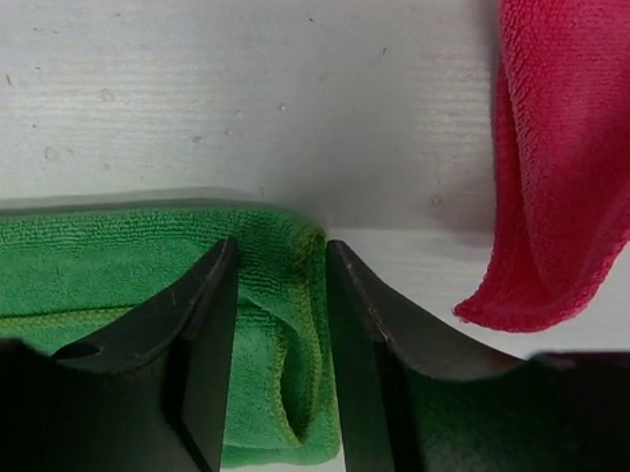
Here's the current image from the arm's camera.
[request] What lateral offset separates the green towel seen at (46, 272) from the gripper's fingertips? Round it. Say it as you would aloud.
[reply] Eight centimetres left
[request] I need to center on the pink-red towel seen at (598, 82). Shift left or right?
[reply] Right
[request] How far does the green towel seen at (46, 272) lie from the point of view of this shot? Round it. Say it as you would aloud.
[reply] Eighteen centimetres
